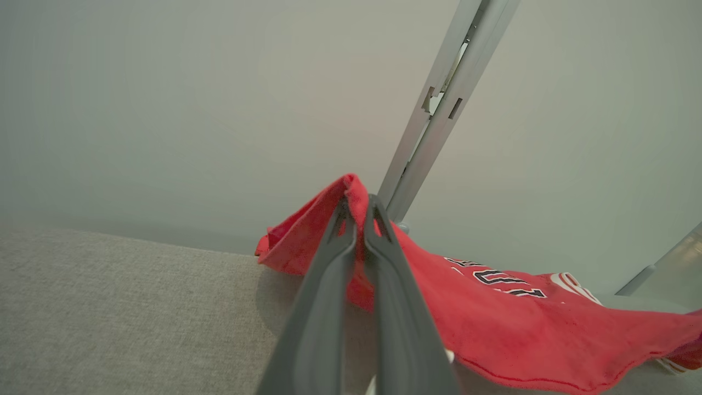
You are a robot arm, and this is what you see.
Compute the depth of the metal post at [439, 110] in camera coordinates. About 42.5 cm.
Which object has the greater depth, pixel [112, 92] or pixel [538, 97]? Pixel [538, 97].
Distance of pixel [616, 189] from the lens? About 57.5 cm.
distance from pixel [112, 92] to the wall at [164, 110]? About 6.6 cm.
